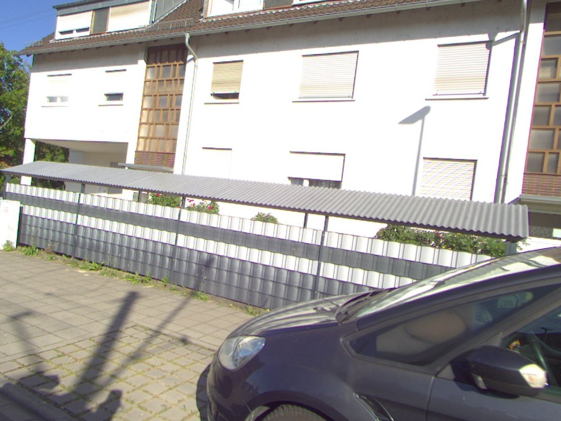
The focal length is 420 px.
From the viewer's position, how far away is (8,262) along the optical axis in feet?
24.7

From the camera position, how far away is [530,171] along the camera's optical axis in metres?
10.0

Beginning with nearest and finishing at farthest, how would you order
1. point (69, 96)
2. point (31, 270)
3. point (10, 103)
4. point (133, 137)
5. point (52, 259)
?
point (31, 270) < point (52, 259) < point (133, 137) < point (69, 96) < point (10, 103)

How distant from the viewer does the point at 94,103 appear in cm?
1662

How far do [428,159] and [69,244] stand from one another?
8567mm

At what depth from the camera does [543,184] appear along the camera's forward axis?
9.82m

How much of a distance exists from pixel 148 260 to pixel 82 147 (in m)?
14.2

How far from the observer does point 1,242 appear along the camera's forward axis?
845 cm

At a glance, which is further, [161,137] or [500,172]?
[161,137]

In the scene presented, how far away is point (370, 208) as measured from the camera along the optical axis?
5730 mm

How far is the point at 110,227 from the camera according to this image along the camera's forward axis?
300 inches

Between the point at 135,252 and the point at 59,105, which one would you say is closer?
the point at 135,252

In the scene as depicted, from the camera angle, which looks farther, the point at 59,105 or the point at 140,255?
the point at 59,105

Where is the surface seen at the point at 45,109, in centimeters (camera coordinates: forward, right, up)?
(1798, -1027, 421)

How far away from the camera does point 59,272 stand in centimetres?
712

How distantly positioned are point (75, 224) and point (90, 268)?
1.10 meters

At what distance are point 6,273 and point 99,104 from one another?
1138cm

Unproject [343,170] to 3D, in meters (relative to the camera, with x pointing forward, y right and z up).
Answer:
(11.91, 1.72, 1.07)

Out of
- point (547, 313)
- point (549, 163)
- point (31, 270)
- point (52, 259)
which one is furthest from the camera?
point (549, 163)

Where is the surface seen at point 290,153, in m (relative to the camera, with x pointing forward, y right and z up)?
(12.67, 0.25, 1.63)

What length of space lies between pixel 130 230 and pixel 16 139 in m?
30.2

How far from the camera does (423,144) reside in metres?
11.0

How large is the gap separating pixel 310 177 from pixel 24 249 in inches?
295
